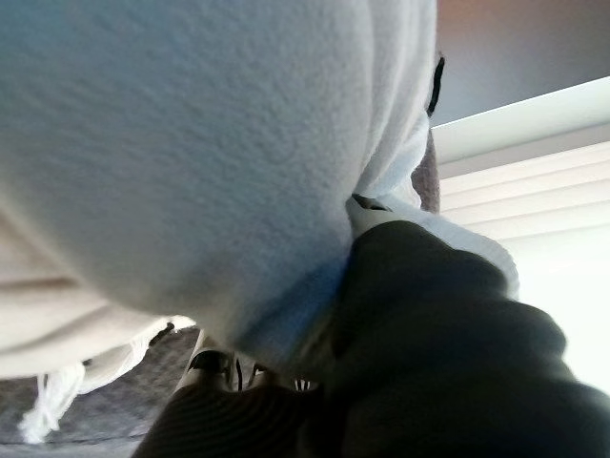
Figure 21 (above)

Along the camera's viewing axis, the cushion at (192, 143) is 0.053 metres out.
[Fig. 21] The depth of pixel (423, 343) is 0.048 metres.
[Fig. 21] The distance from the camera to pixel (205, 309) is 0.071 metres.
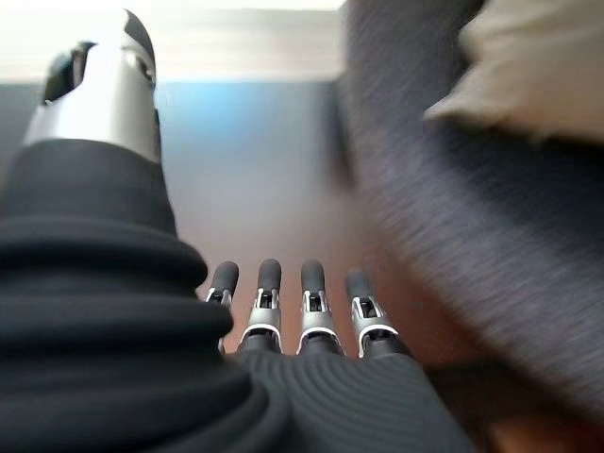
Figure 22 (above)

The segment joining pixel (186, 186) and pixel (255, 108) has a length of 0.187 metres.
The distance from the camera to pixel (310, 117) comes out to 0.519 metres.
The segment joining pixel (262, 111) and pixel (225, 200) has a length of 0.175 metres.
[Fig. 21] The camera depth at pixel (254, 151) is 0.057 metres.
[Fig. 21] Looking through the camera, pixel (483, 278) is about 0.052 metres away.
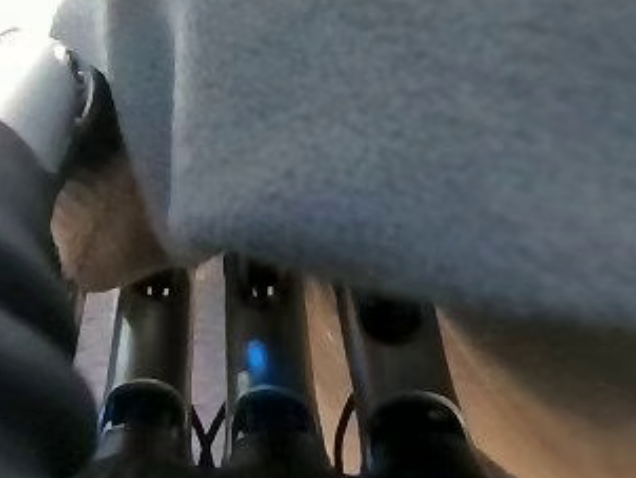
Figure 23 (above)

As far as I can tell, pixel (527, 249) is 0.058 metres from the camera.
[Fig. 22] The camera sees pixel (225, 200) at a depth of 0.508 metres.
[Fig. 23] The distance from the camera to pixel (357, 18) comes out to 0.061 metres.
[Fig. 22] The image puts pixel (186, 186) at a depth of 0.493 metres.
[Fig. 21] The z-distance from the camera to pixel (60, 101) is 0.048 metres.
